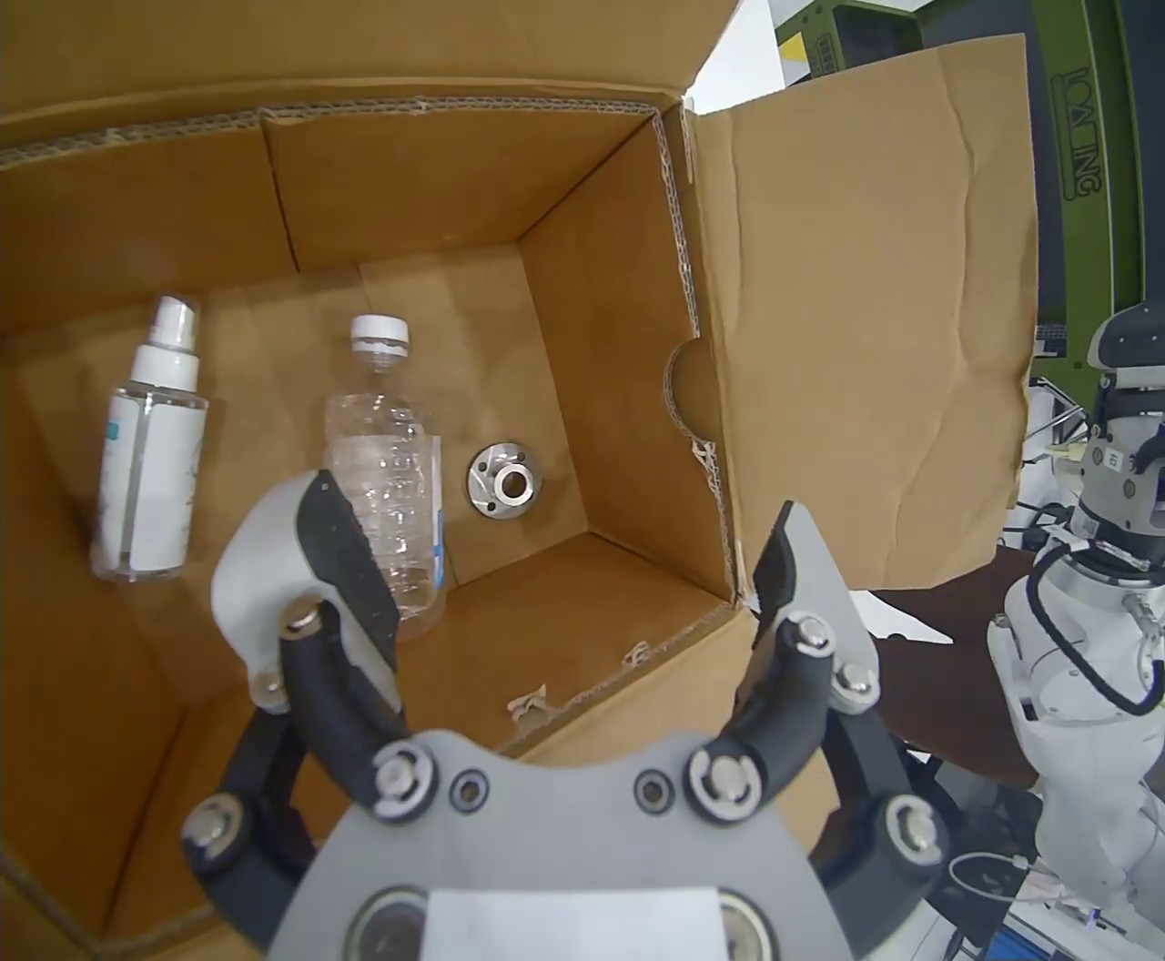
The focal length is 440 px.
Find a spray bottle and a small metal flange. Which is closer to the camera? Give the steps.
Spray bottle: pixel (150, 455), depth ≈ 19.5 cm
Small metal flange: pixel (502, 481), depth ≈ 31.8 cm
Comparison: 19.5 < 31.8
Closer to the camera: spray bottle
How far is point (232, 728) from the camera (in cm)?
22.7
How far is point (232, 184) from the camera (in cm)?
13.6
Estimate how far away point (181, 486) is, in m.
0.209
